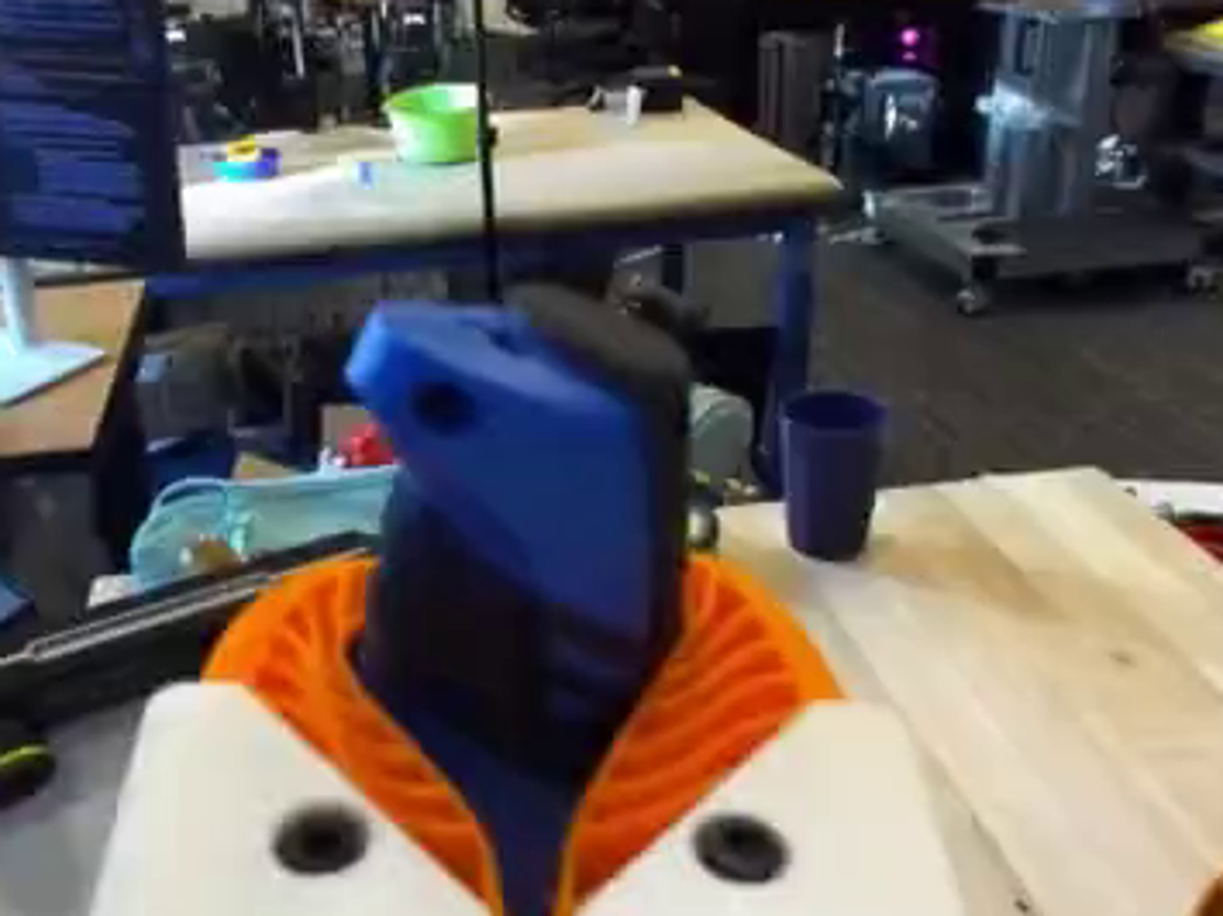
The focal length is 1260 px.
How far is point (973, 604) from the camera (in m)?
0.806
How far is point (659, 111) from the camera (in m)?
2.604
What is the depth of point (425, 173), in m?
2.207
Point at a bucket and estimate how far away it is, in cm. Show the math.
Location: (432, 111)
Edge pixels: (391, 123), (477, 123)
Size in the image = 477 - 391 = 86 px
Physical size ~ 15.9 cm
Distance from the camera = focal length * physical size / size in the image = 1260 * 15.9 / 86 = 233.0 cm
